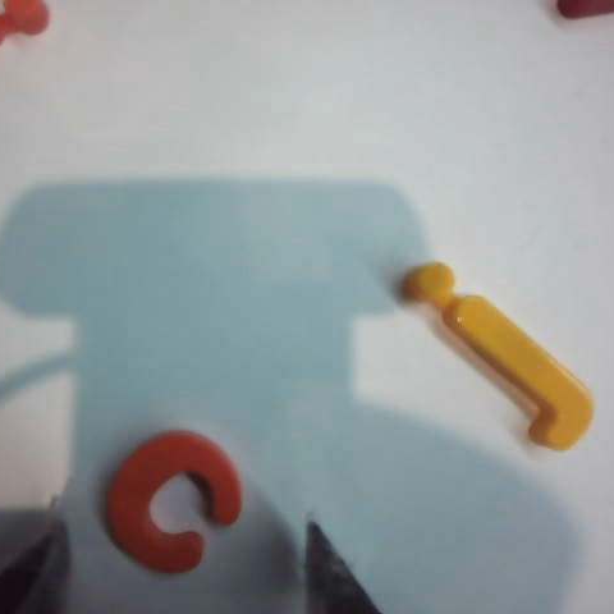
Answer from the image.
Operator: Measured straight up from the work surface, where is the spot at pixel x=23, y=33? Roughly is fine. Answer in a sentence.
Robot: Measured up from the work surface, the spot at pixel x=23, y=33 is at 0 mm.
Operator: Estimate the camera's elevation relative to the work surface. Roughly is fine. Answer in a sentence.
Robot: The lens's height over the work surface is 110 mm.
